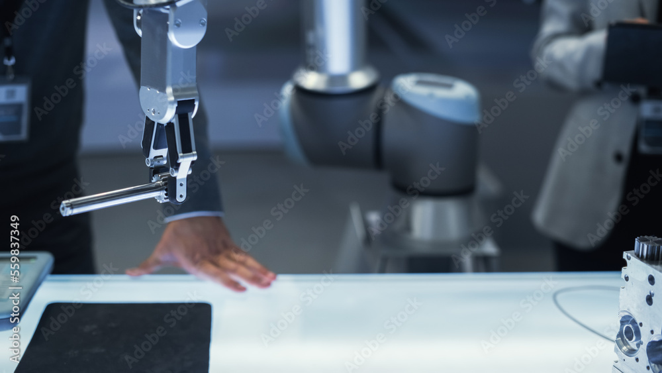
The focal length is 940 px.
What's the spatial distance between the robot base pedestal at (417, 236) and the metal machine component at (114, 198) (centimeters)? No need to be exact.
92 cm.
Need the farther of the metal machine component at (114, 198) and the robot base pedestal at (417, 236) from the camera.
The robot base pedestal.
